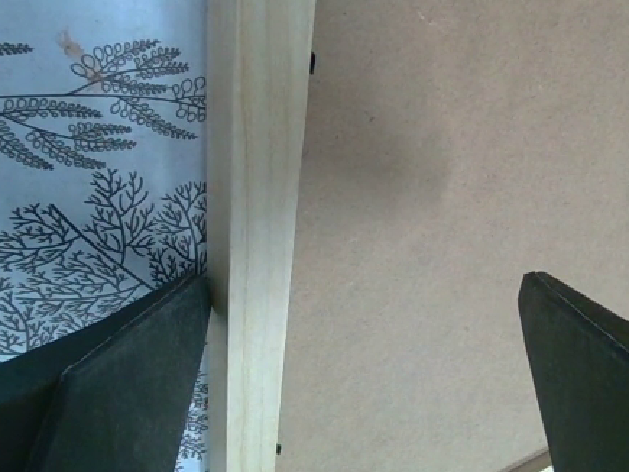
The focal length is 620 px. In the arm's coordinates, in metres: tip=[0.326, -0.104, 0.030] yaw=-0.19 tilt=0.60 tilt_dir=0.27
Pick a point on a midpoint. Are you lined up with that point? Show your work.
Midpoint: at (362, 281)
Spot straight below the gripper: (335, 244)
Error right in the picture: about 0.007 m
Error up in the picture: about -0.017 m
Picture right, in the arm's axes = (cos(yaw), sin(yaw)) = (cos(-0.19), sin(-0.19)) = (0.982, -0.189)
Picture up, in the arm's axes = (-sin(yaw), cos(yaw)) = (0.189, 0.982)
Move = error right * picture right + error up * picture up = 0.007 * (0.982, -0.189) + (-0.017) * (0.189, 0.982) = (0.004, -0.018) m
Target = tip + move = (0.326, -0.104) + (0.004, -0.018) = (0.330, -0.122) m
Distance to move = sqrt(0.004^2 + (-0.018)^2) = 0.018 m
Lined up (within 0.02 m)? 0.018 < 0.02, so yes
